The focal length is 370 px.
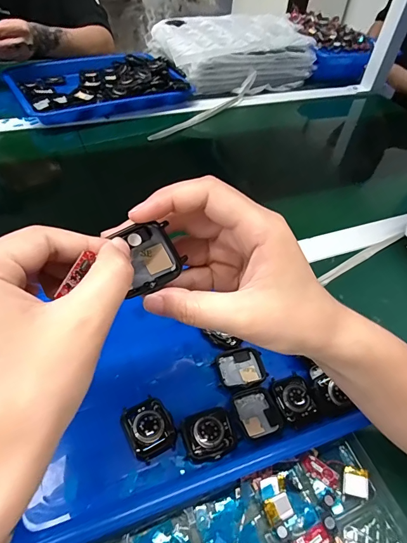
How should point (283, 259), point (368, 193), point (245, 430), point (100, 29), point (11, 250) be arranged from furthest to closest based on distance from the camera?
point (368, 193)
point (100, 29)
point (245, 430)
point (283, 259)
point (11, 250)

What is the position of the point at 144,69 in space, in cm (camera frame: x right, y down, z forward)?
(-12.5, -42.4, 78.2)

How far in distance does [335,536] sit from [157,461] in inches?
5.61

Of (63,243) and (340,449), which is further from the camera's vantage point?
(340,449)

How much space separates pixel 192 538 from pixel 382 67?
0.973 m

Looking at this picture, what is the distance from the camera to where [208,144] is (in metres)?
1.183

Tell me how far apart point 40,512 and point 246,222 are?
0.833 feet

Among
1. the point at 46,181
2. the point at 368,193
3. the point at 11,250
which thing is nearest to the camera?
the point at 11,250

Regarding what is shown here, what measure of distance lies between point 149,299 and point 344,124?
3.032 feet

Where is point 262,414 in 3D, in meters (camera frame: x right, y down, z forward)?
(0.052, 0.126, 0.327)

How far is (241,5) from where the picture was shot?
1.781m

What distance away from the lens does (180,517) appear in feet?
0.927

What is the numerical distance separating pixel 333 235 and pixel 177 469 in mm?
409

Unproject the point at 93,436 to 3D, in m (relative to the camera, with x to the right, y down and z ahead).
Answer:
(-0.094, 0.141, 0.319)

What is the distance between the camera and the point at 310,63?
86.0 cm

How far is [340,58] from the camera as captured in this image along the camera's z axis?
0.892 m

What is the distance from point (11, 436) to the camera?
0.132 metres

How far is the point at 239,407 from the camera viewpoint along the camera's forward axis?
330 mm

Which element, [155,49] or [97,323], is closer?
[97,323]

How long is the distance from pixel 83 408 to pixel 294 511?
19.3 centimetres

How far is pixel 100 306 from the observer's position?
0.156 m

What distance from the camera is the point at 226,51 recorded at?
0.774 meters
